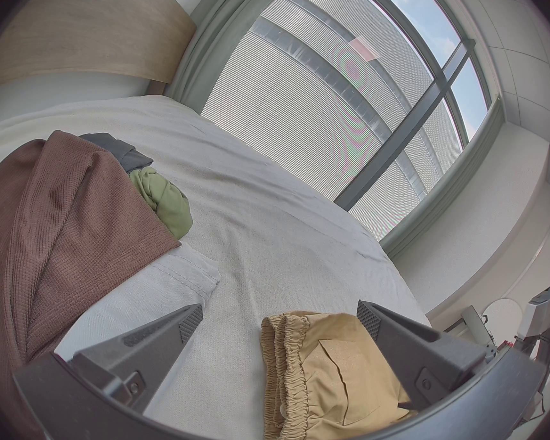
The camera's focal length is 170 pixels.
Question: Please tell me the depth of point (240, 359) as seen from the camera. [millimeters]
Answer: 153

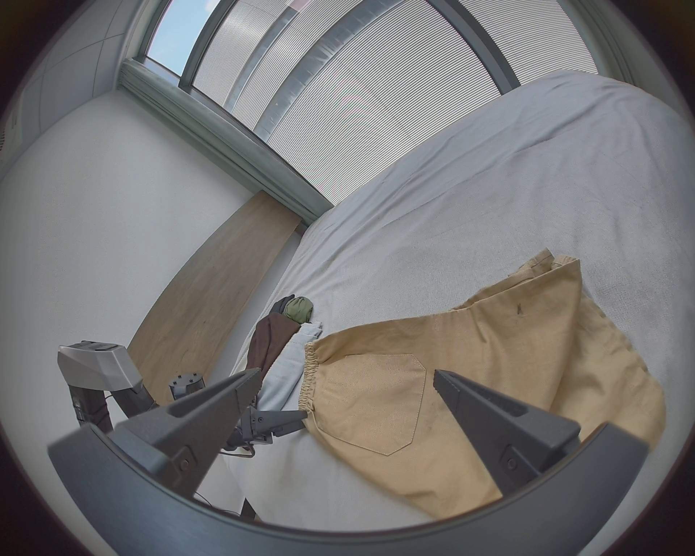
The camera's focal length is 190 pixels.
Question: Please tell me the depth of point (428, 309) as seen from the camera. [millimeters]
Answer: 266

